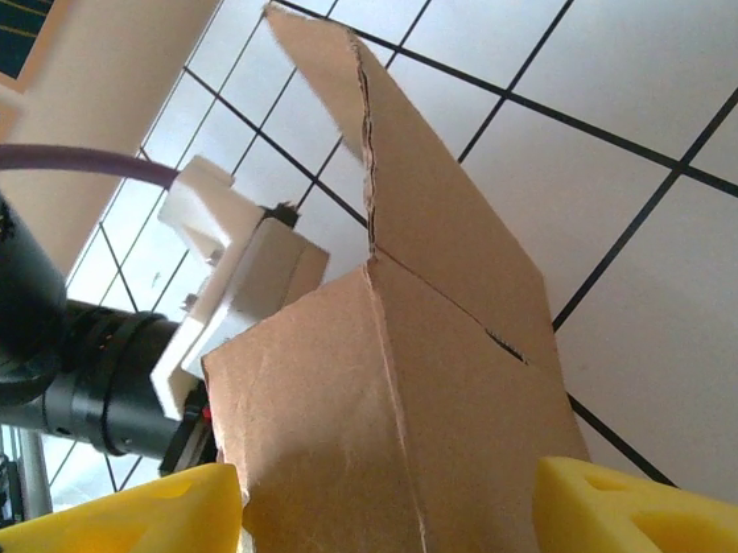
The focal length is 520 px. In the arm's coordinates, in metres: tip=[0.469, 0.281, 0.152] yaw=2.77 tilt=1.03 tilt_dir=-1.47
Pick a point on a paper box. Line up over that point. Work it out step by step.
Paper box: pixel (390, 412)
Where the gripper would land: (384, 488)
Gap right in the image: about 0.012 m
Gap up in the image: about 0.010 m
Image right, in the arm's axes = (cos(yaw), sin(yaw)) = (cos(2.77), sin(2.77)) = (-0.932, 0.363)
Image up, in the arm's axes = (-sin(yaw), cos(yaw)) = (-0.363, -0.932)
Move = gap right * image right + gap up * image up = 0.012 * (-0.932, 0.363) + 0.010 * (-0.363, -0.932) = (-0.015, -0.005) m
Goal = tip + move = (0.469, 0.281) + (-0.015, -0.005) = (0.454, 0.276) m
Length of the move = sqrt((-0.015)^2 + (-0.005)^2) = 0.016 m
Lined up already (within 0.02 m)? 0.016 < 0.02, so yes
